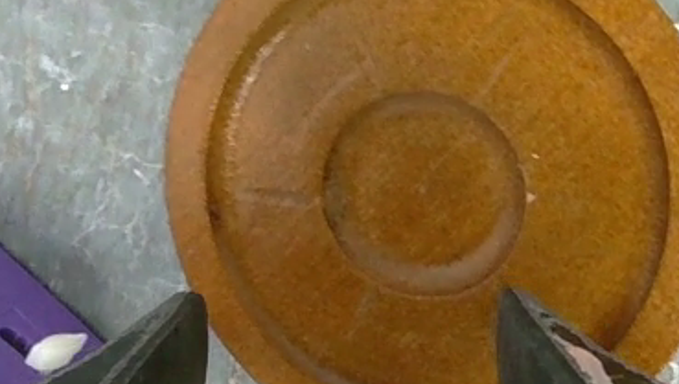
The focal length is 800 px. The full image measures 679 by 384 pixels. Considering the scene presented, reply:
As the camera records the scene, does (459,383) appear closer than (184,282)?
Yes

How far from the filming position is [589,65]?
0.14m

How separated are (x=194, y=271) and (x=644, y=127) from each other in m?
0.10

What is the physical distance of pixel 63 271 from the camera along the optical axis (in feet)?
0.65

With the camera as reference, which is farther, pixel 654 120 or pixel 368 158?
pixel 368 158

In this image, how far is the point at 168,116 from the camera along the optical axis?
7.09 inches

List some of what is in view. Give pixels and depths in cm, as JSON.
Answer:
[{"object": "brown coaster", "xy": [444, 173], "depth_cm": 15.4}]

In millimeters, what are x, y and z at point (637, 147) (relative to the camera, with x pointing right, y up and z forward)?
(52, 8, 138)

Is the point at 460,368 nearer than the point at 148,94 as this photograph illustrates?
Yes

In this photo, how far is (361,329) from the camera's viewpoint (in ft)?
0.54

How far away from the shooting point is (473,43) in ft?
0.47

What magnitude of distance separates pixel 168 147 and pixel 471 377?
0.08 meters

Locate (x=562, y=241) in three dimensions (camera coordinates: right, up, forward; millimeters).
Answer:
(41, -9, 146)

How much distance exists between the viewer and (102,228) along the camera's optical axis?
0.19m

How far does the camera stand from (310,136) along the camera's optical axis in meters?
0.16

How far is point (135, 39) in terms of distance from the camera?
0.18 m

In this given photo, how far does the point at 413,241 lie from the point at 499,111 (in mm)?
31
